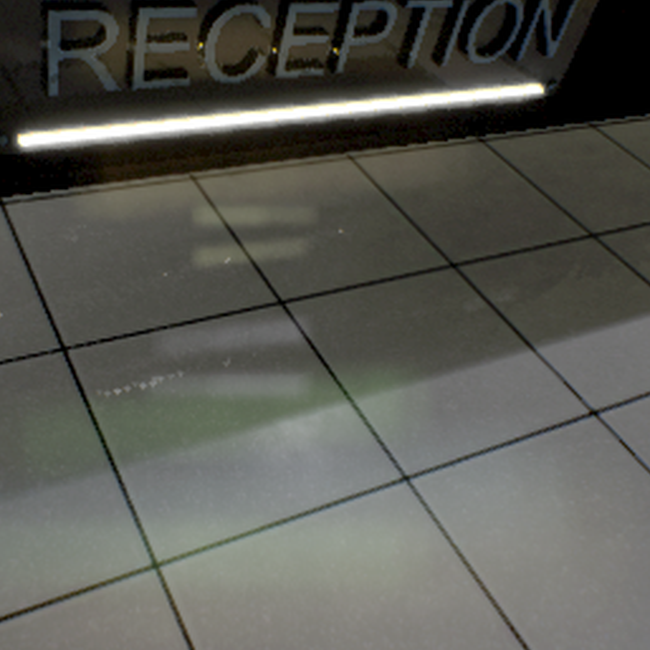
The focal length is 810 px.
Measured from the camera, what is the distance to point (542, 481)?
163 cm

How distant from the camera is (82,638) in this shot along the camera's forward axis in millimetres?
1183

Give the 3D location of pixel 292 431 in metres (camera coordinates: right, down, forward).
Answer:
(-0.07, 0.20, 1.56)

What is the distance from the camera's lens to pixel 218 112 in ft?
6.63

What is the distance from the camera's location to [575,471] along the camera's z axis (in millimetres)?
1669

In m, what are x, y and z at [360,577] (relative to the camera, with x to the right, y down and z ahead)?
(0.05, 0.42, 1.37)

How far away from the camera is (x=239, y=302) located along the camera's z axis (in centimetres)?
179

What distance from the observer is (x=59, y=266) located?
1.74 m

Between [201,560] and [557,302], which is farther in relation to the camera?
[557,302]

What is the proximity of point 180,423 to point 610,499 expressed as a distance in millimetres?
838

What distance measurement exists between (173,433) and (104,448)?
5.1 inches

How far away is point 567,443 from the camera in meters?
1.72

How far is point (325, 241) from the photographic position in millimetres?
2030

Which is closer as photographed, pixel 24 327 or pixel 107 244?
pixel 24 327

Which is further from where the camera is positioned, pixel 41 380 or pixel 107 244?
pixel 107 244

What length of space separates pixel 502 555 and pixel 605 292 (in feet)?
3.01

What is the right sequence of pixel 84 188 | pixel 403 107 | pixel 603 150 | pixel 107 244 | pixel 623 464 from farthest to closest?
pixel 603 150, pixel 403 107, pixel 84 188, pixel 107 244, pixel 623 464

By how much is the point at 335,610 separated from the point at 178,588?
253 millimetres

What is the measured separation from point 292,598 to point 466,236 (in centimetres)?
118

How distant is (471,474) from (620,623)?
1.12 feet

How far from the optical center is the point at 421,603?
54.0 inches

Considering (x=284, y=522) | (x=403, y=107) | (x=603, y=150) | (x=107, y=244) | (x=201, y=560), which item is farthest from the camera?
(x=603, y=150)

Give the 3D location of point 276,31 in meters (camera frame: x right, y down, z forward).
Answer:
(-0.12, -0.71, 1.93)
